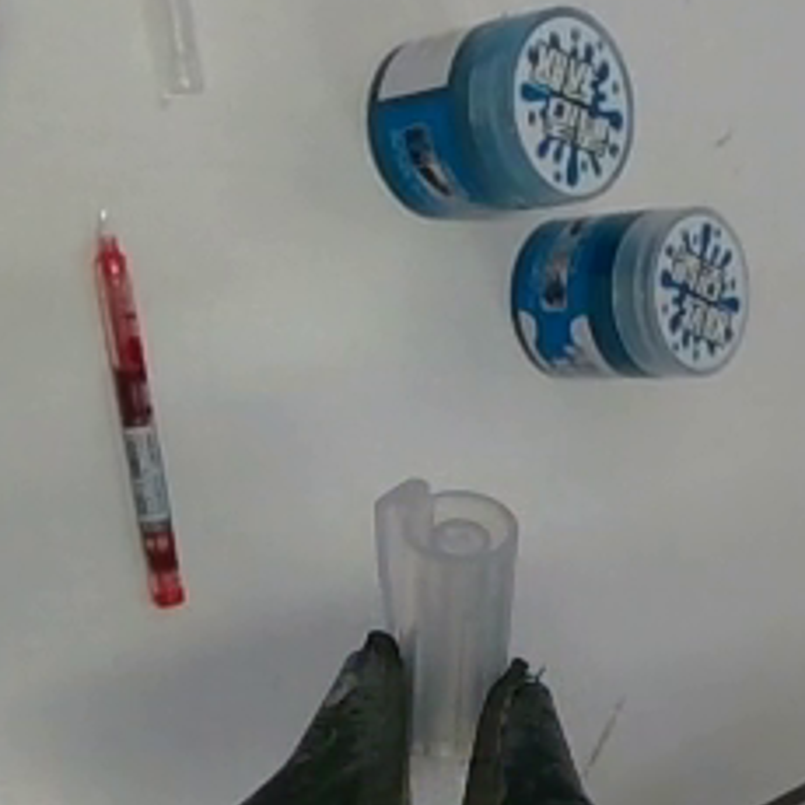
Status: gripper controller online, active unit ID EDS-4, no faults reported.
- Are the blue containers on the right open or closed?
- Both of the blue containers are closed with their lids on.
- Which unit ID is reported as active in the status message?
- EDS-4
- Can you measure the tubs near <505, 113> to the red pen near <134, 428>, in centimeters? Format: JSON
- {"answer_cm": 15}
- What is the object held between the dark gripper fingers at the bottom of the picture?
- It is a translucent, hollow plastic cylinder with a ridge along one side.
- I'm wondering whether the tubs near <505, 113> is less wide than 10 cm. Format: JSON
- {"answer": true}
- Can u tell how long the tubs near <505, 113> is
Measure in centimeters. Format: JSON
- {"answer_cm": 9}
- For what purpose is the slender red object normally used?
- Writing or drawing.
